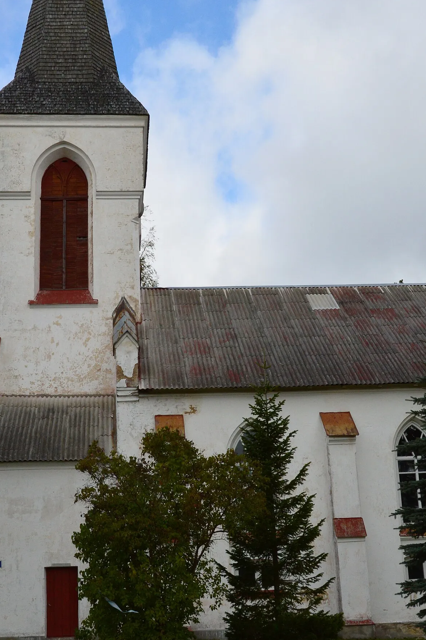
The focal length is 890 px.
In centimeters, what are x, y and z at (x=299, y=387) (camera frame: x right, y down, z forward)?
(227, 177, 2341)

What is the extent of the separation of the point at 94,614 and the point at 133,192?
13661 millimetres

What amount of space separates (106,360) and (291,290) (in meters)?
6.71

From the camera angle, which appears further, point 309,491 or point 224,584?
point 309,491

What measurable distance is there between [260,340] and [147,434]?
9.00 m

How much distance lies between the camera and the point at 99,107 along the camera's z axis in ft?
85.7

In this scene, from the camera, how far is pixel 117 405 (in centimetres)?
2309

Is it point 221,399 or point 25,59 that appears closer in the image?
point 221,399

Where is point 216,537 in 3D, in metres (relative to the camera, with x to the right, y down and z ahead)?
(0.07, 5.35, 22.18)

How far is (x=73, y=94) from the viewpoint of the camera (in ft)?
86.5

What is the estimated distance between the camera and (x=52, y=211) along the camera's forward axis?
1028 inches

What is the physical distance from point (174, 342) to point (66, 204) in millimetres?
5391

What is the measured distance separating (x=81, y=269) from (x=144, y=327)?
2.53m

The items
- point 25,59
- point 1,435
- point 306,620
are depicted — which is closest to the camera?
point 306,620

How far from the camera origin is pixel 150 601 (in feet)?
48.8

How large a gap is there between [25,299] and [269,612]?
12.4 meters

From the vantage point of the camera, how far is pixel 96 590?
1490cm

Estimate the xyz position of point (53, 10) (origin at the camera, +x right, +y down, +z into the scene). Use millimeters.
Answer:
(-5080, -9862, 27689)

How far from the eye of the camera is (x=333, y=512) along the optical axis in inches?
889

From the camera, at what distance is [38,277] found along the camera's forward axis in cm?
2555

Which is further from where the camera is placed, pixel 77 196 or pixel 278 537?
pixel 77 196

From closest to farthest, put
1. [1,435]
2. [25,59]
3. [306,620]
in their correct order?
[306,620]
[1,435]
[25,59]

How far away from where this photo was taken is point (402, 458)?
932 inches
